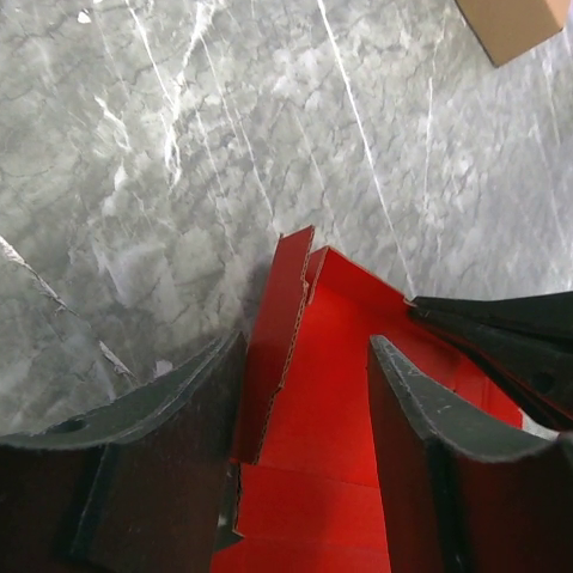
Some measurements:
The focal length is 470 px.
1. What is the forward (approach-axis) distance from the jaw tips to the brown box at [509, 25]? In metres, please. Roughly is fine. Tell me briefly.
About 0.28 metres, forward only.
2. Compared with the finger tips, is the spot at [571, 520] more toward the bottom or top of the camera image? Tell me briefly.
The spot at [571, 520] is nearer the bottom of the camera image than the finger tips.
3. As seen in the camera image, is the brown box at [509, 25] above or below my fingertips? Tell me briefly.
In the camera image, the brown box at [509, 25] is above the fingertips.
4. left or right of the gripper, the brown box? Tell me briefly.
Looks like right.
